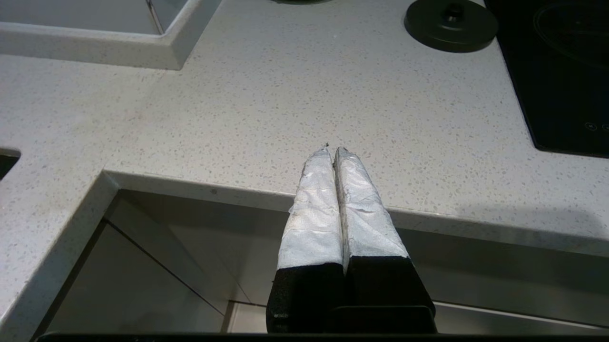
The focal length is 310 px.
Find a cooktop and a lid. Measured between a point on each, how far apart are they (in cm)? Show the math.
Cooktop: at (553, 34), depth ≈ 47.7 cm
Lid: at (451, 25), depth ≈ 47.4 cm
Difference in the image plane ≈ 16.1 cm
Depth difference = 47.7 − 47.4 = 0.3 cm
Distance = √(difference in the image plane² + depth difference²) = √(16.1² + 0.3²) = 16.1 cm
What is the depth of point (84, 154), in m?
0.36
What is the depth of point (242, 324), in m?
1.06
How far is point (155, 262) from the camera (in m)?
0.53
